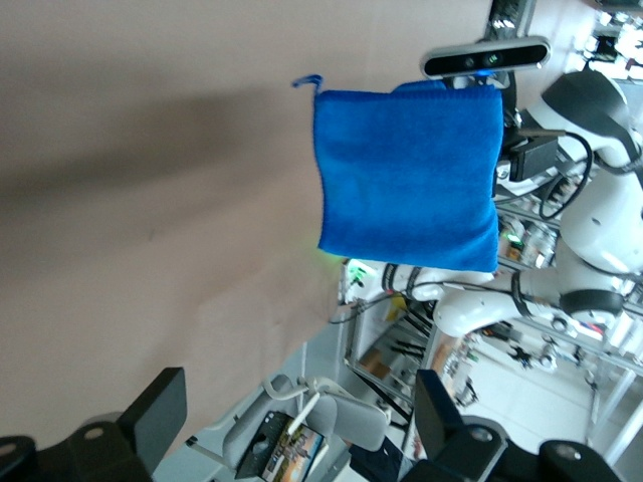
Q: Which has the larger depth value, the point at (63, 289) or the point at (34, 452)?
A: the point at (63, 289)
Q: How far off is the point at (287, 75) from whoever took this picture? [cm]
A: 71.2 cm
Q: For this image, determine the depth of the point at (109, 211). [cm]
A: 53.1 cm
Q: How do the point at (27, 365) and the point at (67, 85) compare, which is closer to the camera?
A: the point at (67, 85)
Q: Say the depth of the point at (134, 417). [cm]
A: 11.6 cm
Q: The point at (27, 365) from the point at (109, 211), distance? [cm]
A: 23.0 cm
